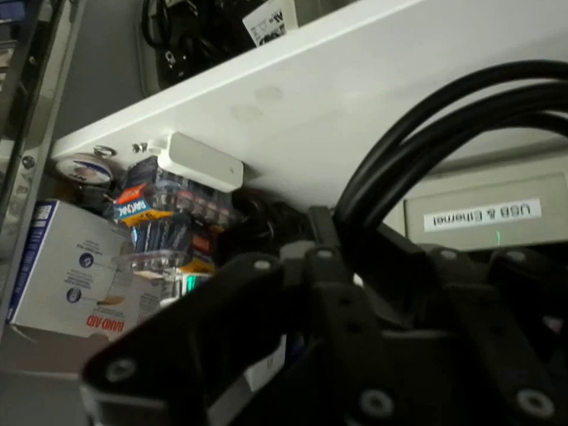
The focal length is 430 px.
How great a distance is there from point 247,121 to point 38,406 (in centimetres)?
28.7

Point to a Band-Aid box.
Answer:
(73, 271)

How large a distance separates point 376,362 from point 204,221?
293 mm

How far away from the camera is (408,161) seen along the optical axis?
0.477ft

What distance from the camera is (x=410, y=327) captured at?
0.128m

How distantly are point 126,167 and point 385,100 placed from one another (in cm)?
22.3

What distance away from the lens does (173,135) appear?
0.316 metres

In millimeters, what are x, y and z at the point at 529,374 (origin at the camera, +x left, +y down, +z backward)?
(-41, 27, -75)

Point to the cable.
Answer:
(377, 183)

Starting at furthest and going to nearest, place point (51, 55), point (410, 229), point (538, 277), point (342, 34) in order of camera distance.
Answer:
point (51, 55) → point (410, 229) → point (342, 34) → point (538, 277)

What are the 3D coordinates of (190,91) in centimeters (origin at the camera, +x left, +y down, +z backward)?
(6.1, -8.0, -28.3)

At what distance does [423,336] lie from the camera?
0.097m

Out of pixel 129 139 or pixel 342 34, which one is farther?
pixel 129 139

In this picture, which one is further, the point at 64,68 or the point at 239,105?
the point at 64,68

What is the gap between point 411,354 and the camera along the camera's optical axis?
91 mm

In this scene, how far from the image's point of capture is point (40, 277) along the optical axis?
322 millimetres

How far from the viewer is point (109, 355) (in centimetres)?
8.4

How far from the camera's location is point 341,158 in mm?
348

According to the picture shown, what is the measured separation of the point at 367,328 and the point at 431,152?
7.7 cm
